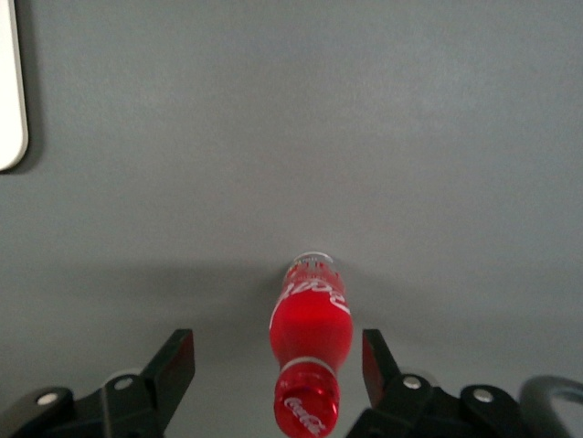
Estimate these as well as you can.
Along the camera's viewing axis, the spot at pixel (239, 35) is 301 millimeters out.
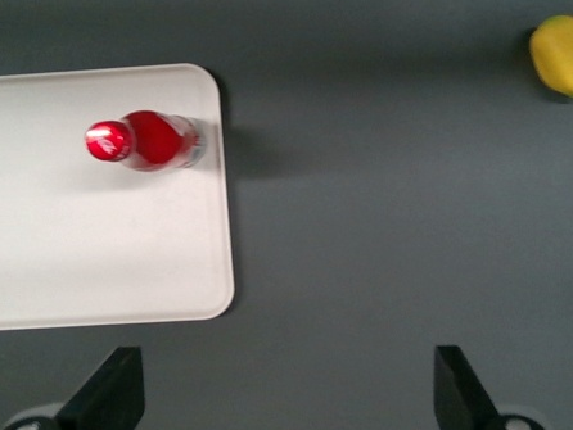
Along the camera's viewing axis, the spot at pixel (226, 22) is 501 millimeters out.
